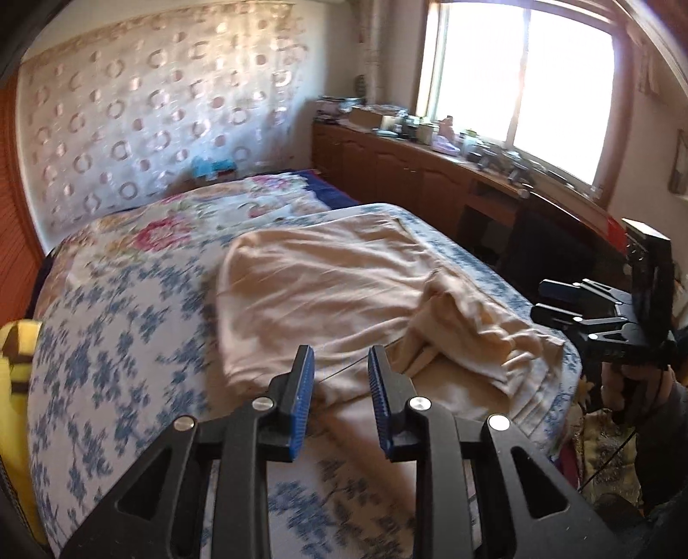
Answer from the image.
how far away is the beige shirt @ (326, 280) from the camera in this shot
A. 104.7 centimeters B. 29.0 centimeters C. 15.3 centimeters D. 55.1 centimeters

B.

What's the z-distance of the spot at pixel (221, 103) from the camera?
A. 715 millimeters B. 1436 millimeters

B.

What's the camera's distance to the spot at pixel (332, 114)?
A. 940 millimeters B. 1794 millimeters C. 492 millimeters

B.

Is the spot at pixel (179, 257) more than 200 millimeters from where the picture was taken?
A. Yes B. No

A.

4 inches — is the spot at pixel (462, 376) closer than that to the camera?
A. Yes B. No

B.

